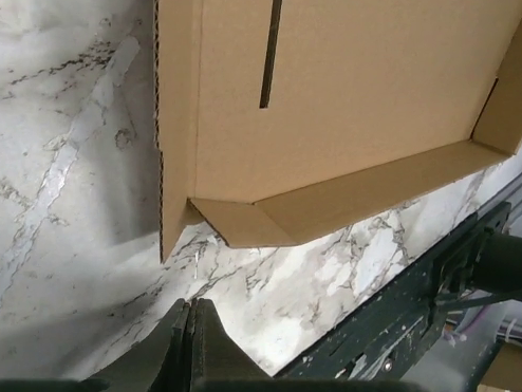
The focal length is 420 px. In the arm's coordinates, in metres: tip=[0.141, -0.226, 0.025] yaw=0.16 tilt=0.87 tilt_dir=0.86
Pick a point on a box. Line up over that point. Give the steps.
Box: at (312, 112)
Going straight down, the gripper lands at: (164, 292)
Gap right in the picture ≈ 0.069 m
Gap up in the picture ≈ 0.066 m
Picture right, in the arm's axes = (cos(yaw), sin(yaw)) = (cos(0.16), sin(0.16)) = (0.987, 0.159)
Picture up, in the arm's axes = (-sin(yaw), cos(yaw)) = (-0.159, 0.987)
Move = gap right × picture right + gap up × picture up = 0.069 × (0.987, 0.159) + 0.066 × (-0.159, 0.987) = (0.058, 0.076) m
Target = tip + move = (0.141, -0.226) + (0.058, 0.076) = (0.199, -0.150) m
Distance to move = √(0.058² + 0.076²) = 0.096 m
Lined up already (within 0.02 m)? 0.096 ≥ 0.02, so no
